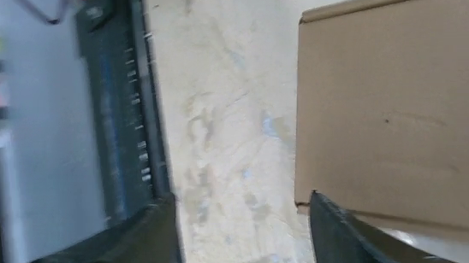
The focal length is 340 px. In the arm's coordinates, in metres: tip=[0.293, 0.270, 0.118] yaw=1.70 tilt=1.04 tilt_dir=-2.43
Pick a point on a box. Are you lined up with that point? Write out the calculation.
Box: pixel (404, 90)
Going straight down, the gripper lands at: (306, 186)
Offset right in the image ≈ 0.050 m
Offset up in the image ≈ 0.050 m
Image right, in the arm's axes = (cos(yaw), sin(yaw)) = (cos(1.70), sin(1.70)) = (-0.129, 0.992)
Image up, in the arm's axes = (-sin(yaw), cos(yaw)) = (-0.992, -0.129)
Move = offset right × image right + offset up × image up = 0.050 × (-0.129, 0.992) + 0.050 × (-0.992, -0.129) = (-0.056, 0.043) m
Goal = tip + move = (0.293, 0.270) + (-0.056, 0.043) = (0.237, 0.313) m
Length of the move = √((-0.056)² + 0.043²) = 0.071 m
Lined up (within 0.02 m)? 0.071 ≥ 0.02, so no
